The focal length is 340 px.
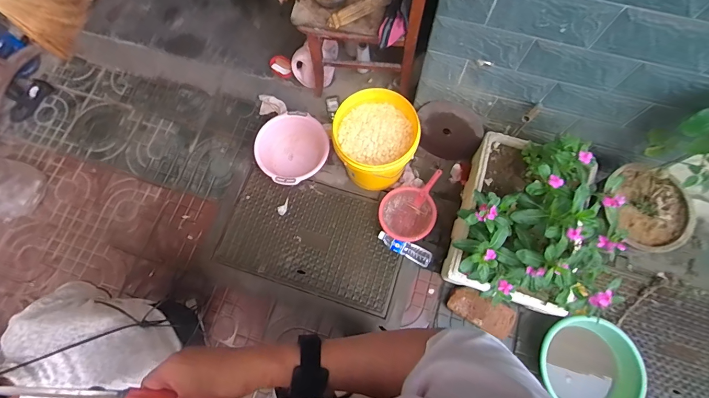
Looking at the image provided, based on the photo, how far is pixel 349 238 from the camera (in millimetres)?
1427

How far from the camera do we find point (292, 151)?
59.67 inches

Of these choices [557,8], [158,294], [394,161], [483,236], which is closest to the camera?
[557,8]

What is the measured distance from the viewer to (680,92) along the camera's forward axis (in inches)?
34.06

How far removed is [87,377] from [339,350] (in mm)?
694

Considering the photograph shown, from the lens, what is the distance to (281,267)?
1.404 meters

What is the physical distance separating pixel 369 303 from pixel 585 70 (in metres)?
1.032

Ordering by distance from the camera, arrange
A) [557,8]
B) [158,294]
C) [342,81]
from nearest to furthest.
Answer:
[557,8] → [158,294] → [342,81]

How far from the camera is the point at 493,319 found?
1.170 m

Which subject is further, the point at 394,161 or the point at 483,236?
the point at 394,161

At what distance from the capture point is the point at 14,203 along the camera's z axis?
4.522 ft

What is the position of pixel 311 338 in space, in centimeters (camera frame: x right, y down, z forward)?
(-4.7, 15.3, 37.4)

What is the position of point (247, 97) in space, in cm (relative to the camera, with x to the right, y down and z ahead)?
(-50.3, -47.6, 159.4)

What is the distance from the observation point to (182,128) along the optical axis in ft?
5.199

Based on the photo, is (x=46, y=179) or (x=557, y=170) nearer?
(x=557, y=170)

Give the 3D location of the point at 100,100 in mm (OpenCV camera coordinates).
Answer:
(-1216, -471, 1627)

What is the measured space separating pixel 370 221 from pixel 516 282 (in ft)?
2.051

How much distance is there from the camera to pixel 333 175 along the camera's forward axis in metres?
1.486

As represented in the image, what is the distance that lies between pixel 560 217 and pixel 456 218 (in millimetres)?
433

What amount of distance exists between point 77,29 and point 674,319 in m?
2.716

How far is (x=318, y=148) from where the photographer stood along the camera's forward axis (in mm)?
1483

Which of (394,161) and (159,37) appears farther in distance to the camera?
(159,37)

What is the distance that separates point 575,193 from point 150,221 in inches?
62.25
